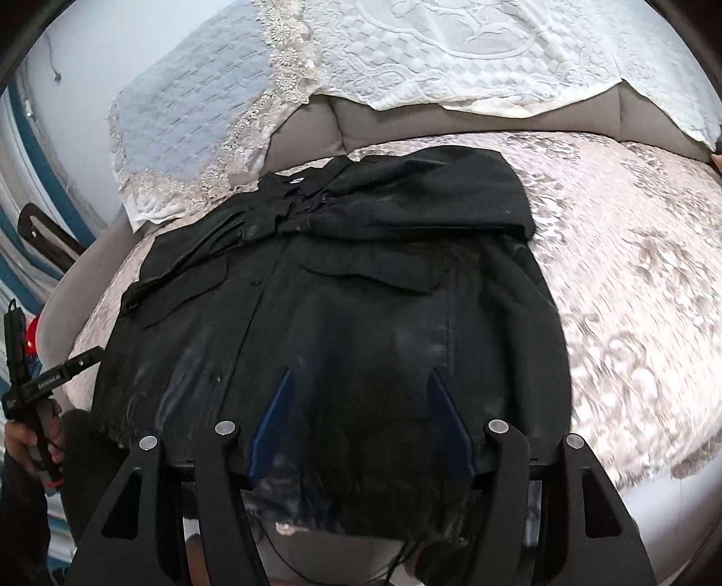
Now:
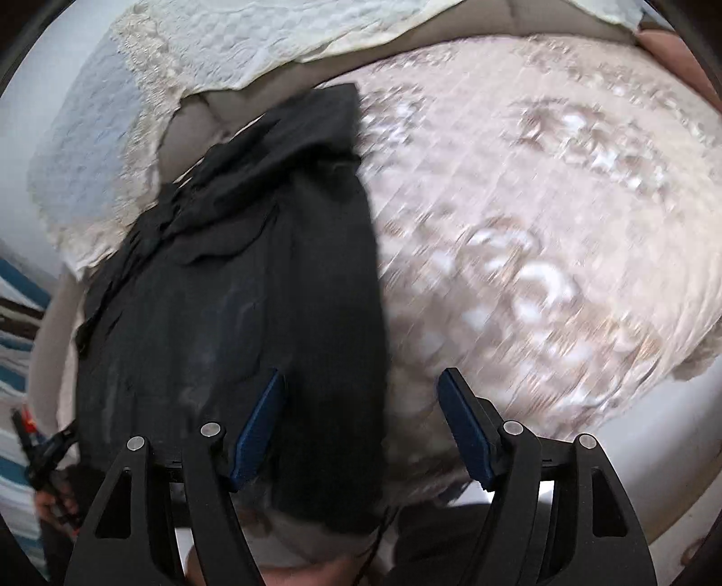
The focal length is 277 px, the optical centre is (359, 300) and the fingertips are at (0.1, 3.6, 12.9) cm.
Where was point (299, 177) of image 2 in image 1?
[489, 243]
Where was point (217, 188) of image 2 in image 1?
[372, 209]
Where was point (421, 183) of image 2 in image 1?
[579, 287]
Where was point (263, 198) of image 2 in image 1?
[435, 242]
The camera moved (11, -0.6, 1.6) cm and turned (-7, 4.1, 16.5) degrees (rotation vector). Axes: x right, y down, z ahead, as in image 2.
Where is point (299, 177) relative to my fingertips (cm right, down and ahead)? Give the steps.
In image 1: (489, 243)
Lens distortion: too large to triangulate
Depth: about 17.7 cm
Right of the camera: about -4.2 cm
Down from the camera: about -8.6 cm
From the fingertips = (right, down, depth) - fingertips = (-4.2, -8.6, 17.7) - (0.1, 3.6, 12.9) = (-4.3, -12.2, 4.8) cm
Would closing now pinch that exact spot? no
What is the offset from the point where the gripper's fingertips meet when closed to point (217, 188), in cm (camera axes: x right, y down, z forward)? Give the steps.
In image 1: (372, 209)
Lens distortion: too large to triangulate
Depth: about 25.0 cm
Right of the camera: about -15.3 cm
Down from the camera: about -12.0 cm
From the fingertips = (right, down, depth) - fingertips = (-15.3, -12.0, 25.0) - (0.1, 3.6, 12.9) = (-15.4, -15.6, 12.1) cm
Would closing now pinch that exact spot? no
